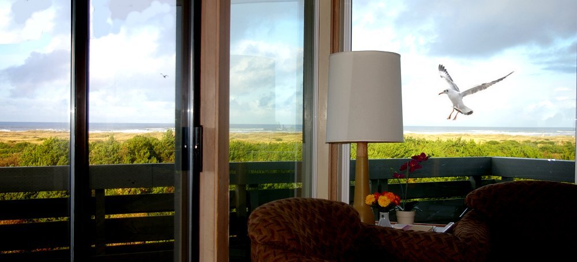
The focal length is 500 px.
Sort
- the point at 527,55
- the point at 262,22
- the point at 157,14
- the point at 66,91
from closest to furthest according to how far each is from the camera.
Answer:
the point at 66,91
the point at 157,14
the point at 262,22
the point at 527,55

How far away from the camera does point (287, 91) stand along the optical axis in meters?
3.23

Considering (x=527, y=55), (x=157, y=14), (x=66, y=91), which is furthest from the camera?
(x=527, y=55)

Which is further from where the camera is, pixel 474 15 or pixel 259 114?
pixel 474 15

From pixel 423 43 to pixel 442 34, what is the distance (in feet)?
0.50

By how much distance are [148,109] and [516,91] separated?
8.38ft

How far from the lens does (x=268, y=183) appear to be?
3127mm

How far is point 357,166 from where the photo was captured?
248cm

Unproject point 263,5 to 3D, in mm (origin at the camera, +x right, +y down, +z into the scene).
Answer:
(-148, -736, 2963)

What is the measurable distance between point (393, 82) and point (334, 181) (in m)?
1.36

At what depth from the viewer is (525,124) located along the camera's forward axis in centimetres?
349

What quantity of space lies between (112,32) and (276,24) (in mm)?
1184

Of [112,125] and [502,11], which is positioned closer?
[112,125]

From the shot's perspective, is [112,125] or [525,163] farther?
[525,163]

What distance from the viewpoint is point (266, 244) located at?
5.61ft

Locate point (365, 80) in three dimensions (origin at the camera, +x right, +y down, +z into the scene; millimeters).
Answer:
(345, -225, 2260)

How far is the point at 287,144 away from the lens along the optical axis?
3260 mm

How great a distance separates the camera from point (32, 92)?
1863mm

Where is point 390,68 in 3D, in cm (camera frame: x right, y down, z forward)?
(47, -28, 230)

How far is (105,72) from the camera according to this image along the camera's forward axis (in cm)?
214

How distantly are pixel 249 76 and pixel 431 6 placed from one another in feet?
5.43

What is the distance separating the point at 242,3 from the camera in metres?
2.81

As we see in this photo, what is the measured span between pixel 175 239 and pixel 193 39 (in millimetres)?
1026
